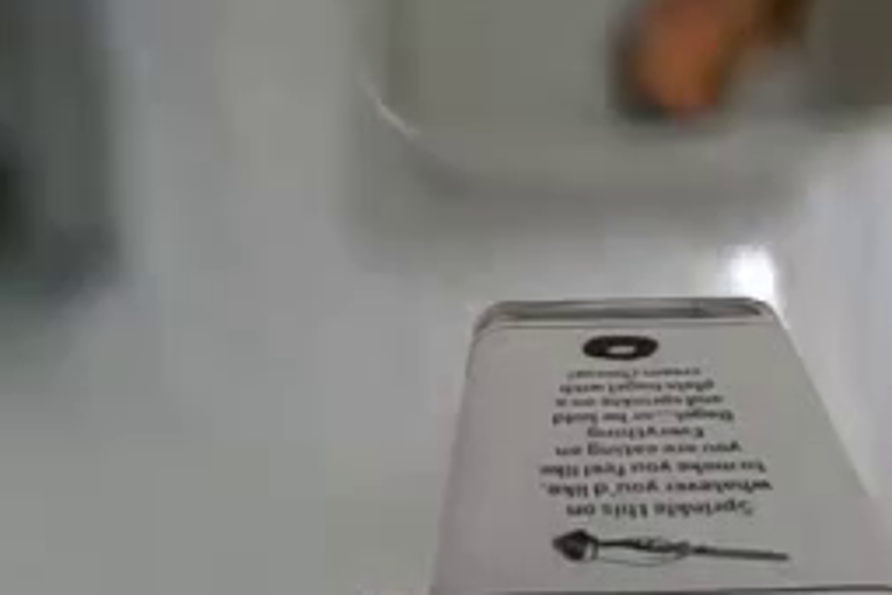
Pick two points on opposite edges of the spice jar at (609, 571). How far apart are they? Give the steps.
Real size: about 3.9 cm
Edge pixels: (435, 588), (891, 546)
Apparent size = sqrt((891 - 435)^2 + (588 - 546)^2) = 458 px
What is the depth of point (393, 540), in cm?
33.2
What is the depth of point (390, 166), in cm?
33.3
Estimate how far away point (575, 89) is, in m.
0.332
